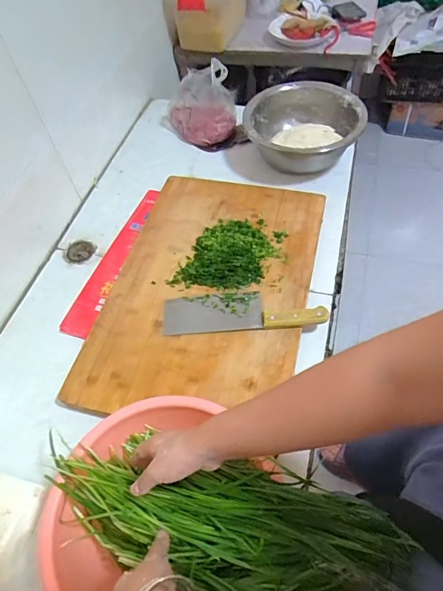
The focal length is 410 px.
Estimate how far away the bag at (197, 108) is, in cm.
104.9
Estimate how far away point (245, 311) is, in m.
0.722
